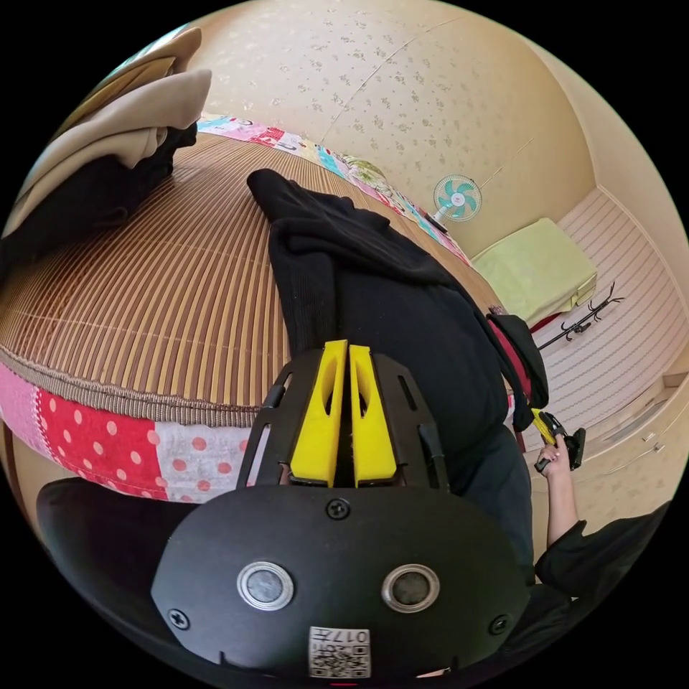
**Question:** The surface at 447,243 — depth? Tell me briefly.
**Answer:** It's 44.7 in away.

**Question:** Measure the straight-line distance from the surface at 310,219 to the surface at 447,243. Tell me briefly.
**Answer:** The distance is about 51.1 in.

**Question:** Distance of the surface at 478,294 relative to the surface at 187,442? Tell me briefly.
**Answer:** About 42.1 in.

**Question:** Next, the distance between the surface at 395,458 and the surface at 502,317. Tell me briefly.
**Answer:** ~33.0 in

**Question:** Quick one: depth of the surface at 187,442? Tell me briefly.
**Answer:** I'd say 3.4 in.

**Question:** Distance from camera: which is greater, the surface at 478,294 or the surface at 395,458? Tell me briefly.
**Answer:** I'd go with the surface at 478,294.

